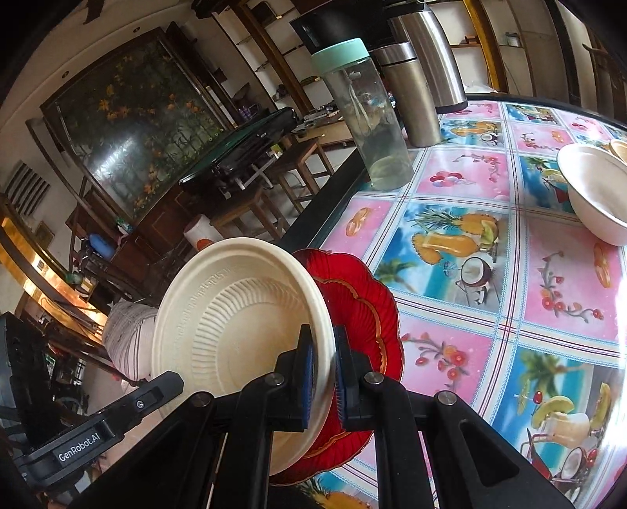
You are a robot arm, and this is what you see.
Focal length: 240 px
1. What's the distance to the surface at (x=443, y=358) from the camera position?
~15.5 cm.
2. Guess how far the surface at (x=491, y=278) is from the lens.
~17.1 cm.
3. Tell me how far into the scene the surface at (x=347, y=367) sits, measured from the camera.
~8.4 cm.
